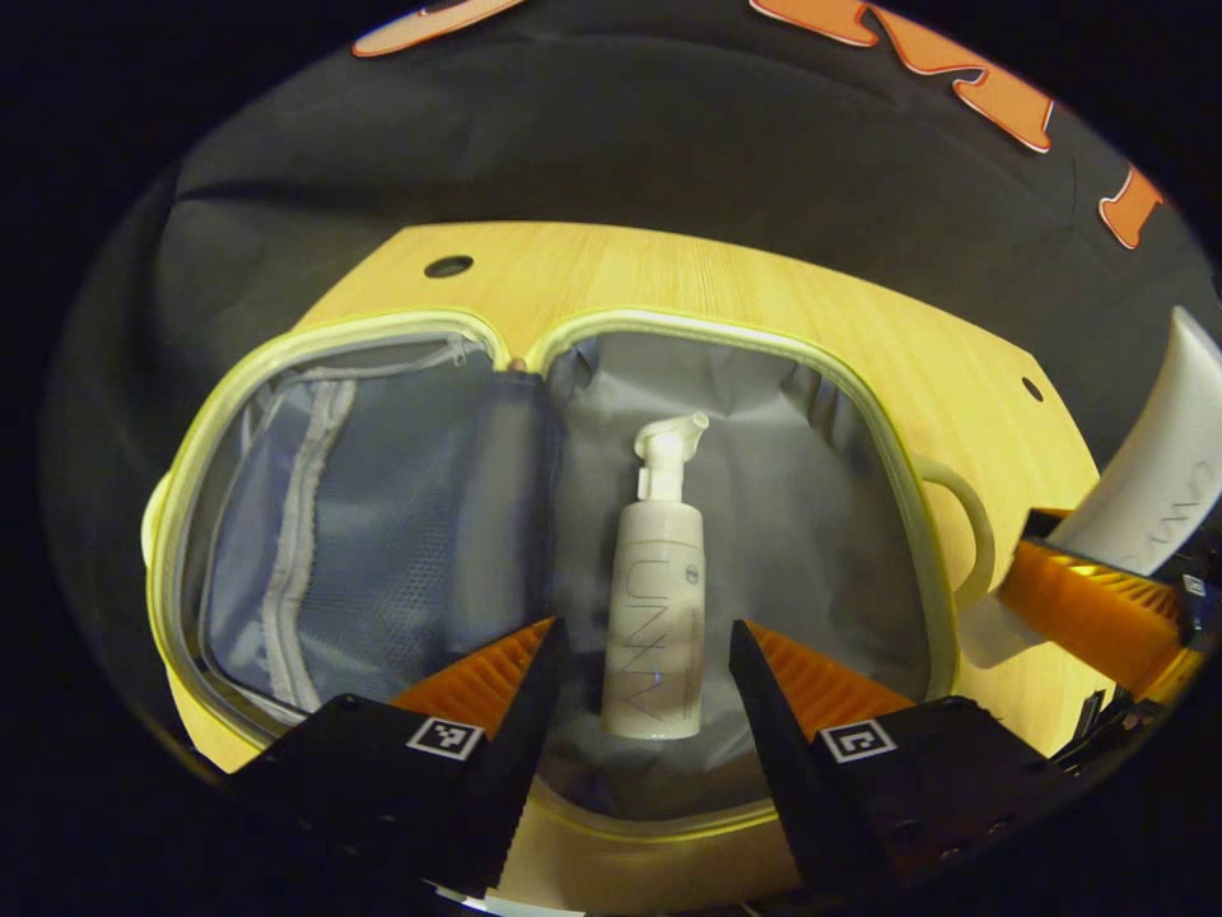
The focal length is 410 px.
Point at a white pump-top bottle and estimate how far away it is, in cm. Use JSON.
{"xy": [660, 571], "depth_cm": 19.5}
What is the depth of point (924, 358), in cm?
43.5
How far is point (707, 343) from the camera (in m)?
0.277
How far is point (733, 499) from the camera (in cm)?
26.9
